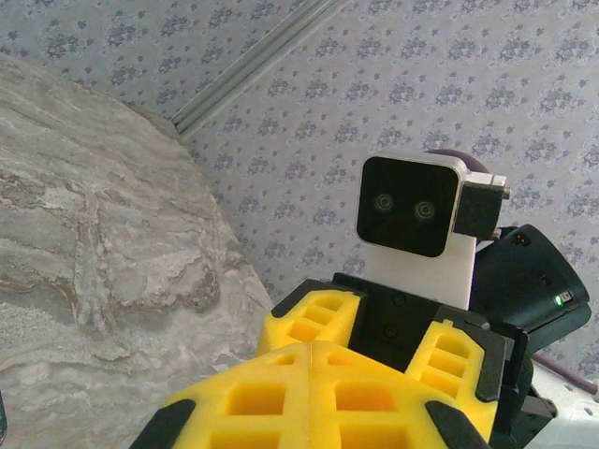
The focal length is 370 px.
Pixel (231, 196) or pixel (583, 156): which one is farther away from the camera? That would be pixel (231, 196).
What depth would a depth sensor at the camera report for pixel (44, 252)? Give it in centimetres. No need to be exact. About 37 centimeters from the camera.
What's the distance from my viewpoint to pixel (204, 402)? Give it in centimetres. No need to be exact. Approximately 6 centimeters.
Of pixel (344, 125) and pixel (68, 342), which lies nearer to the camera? It's pixel (68, 342).
